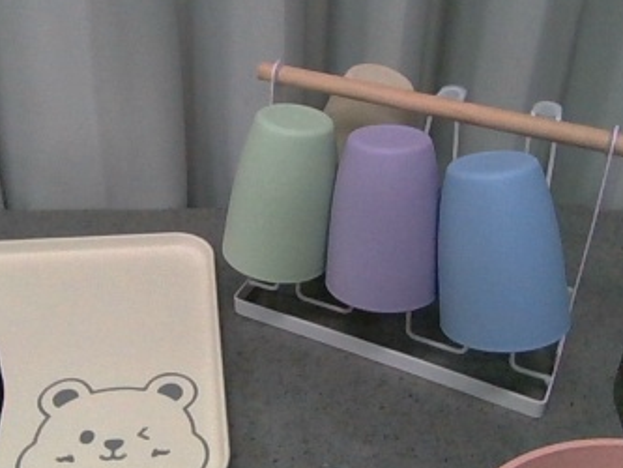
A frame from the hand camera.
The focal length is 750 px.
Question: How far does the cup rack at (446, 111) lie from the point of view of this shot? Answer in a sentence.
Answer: I'd say 0.495m.

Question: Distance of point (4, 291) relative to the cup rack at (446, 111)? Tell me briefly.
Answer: Approximately 0.363m.

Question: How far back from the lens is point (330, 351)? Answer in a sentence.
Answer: The depth is 0.539m.

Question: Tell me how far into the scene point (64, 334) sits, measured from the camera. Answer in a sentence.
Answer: Its depth is about 0.534m.

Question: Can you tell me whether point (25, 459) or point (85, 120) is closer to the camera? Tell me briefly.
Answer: Point (25, 459), it seems.

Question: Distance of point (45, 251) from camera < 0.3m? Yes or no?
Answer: No.

